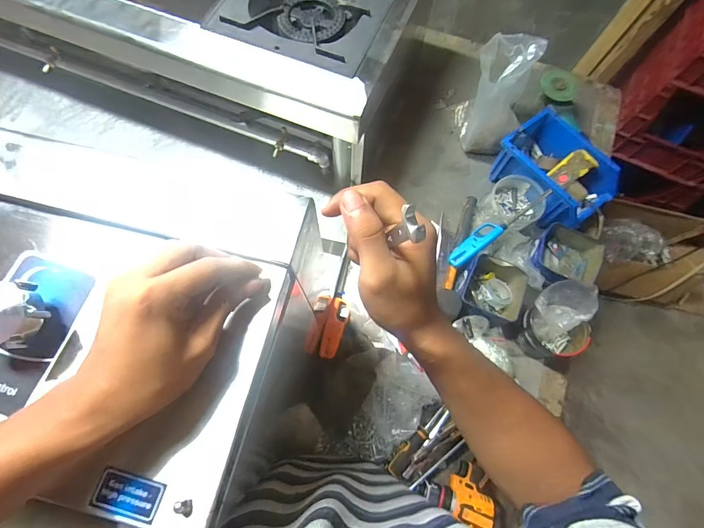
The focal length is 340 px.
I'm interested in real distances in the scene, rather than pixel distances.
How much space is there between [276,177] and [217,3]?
36.4 cm

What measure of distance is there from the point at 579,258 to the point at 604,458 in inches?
45.28

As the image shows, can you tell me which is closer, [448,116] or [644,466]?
[448,116]

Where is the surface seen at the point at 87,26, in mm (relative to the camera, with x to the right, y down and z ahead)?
(-493, -443, 642)

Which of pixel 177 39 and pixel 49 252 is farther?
pixel 177 39

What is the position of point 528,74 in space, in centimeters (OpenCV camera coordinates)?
(40.1, -43.2, 78.3)

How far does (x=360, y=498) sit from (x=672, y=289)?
184.7 cm

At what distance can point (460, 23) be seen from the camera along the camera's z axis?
1.840m

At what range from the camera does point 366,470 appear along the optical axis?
0.547 metres

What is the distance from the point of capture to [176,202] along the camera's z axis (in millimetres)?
728

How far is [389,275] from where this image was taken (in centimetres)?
22.6

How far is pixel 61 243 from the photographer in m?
0.295

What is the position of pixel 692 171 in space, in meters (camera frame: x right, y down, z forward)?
(1.477, -0.402, 1.492)

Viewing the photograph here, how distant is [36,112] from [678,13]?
215.1 cm

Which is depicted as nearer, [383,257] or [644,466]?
[383,257]

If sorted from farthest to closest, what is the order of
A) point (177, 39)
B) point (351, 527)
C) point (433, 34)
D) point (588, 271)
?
point (433, 34)
point (588, 271)
point (177, 39)
point (351, 527)

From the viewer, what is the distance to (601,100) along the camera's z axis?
1000 millimetres

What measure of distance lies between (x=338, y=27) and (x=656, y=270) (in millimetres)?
1711

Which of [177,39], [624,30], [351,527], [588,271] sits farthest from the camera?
[624,30]

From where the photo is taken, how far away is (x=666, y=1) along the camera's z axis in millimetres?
1256

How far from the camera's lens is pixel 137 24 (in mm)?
630

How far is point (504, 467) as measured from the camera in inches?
12.11

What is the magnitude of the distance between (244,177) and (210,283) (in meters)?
0.689
